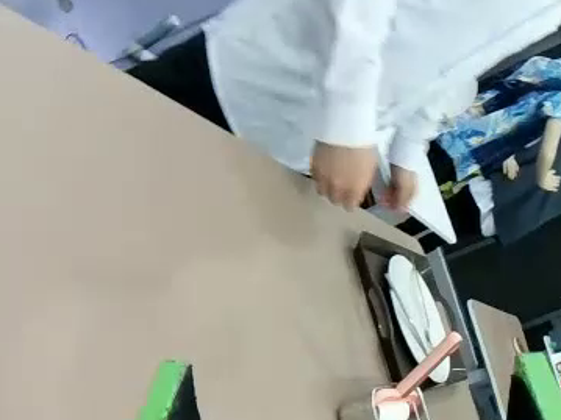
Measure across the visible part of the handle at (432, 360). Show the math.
Real size ≈ 11.2 cm
Opposite edges: (398, 395), (459, 334)
Apparent size = √((459 − 398)² + (395 − 334)²) = 86 px
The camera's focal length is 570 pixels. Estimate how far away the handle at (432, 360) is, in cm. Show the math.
Depth = focal length × real size / apparent size = 570 × 11.2 / 86 = 74.2 cm
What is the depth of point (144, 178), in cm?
52.8
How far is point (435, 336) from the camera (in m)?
1.095
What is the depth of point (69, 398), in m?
0.347
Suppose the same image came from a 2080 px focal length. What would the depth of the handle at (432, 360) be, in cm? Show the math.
Depth = focal length × real size / apparent size = 2080 × 11.2 / 86 = 270.9 cm
